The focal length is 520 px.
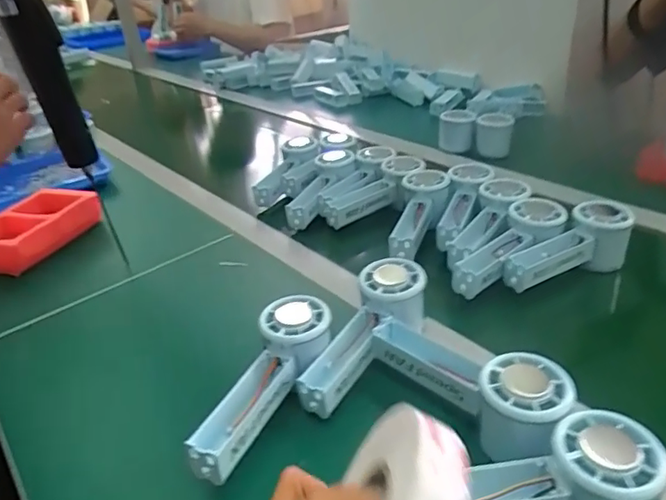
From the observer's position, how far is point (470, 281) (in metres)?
0.502

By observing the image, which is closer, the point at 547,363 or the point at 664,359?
the point at 547,363

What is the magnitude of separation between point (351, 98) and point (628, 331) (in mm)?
696

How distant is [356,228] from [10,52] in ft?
3.269

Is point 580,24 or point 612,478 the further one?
point 580,24

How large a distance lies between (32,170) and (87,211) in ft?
1.011

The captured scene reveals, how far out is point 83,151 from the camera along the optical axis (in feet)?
1.741

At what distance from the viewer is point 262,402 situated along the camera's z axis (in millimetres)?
381

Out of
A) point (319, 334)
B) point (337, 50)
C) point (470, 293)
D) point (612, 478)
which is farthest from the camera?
point (337, 50)

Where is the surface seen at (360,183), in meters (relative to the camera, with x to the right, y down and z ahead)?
(0.037, -0.091, 0.702)

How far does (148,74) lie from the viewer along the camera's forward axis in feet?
5.071

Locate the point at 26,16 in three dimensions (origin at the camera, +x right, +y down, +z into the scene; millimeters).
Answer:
(-287, -219, 478)

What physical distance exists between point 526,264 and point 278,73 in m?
0.980

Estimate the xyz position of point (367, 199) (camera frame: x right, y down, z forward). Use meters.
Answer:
(0.044, -0.065, 0.667)

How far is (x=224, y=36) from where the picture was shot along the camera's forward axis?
189.4cm

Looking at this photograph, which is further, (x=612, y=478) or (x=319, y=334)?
(x=319, y=334)

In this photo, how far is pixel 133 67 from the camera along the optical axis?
159.2 cm

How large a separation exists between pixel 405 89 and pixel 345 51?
25.8 centimetres

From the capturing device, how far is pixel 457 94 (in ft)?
3.578

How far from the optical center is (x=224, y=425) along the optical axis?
38.5 centimetres

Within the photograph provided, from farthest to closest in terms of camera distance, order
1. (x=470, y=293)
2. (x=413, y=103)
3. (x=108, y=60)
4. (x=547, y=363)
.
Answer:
1. (x=108, y=60)
2. (x=413, y=103)
3. (x=470, y=293)
4. (x=547, y=363)

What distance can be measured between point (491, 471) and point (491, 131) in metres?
0.619

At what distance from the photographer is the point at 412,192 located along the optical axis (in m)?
0.633
